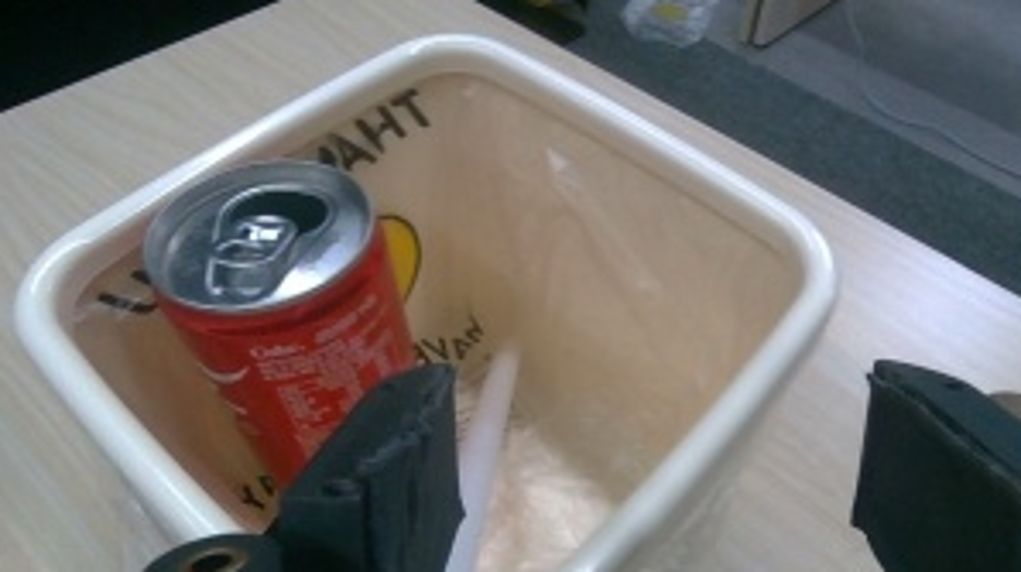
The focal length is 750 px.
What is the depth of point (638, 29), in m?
1.63
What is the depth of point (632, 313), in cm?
26.4
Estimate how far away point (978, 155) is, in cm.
144.0
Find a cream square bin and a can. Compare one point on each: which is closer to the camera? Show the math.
Cream square bin: at (611, 251), depth ≈ 25.3 cm
Can: at (268, 262), depth ≈ 17.4 cm
Depths: 17.4 < 25.3
Closer to the camera: can
